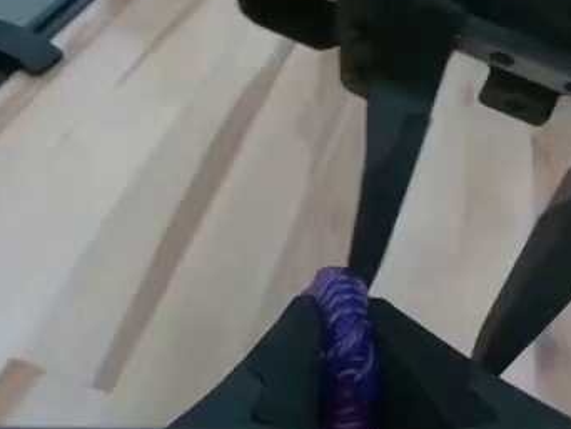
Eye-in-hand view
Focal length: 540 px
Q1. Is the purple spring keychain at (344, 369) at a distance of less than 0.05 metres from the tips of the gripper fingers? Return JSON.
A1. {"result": true}

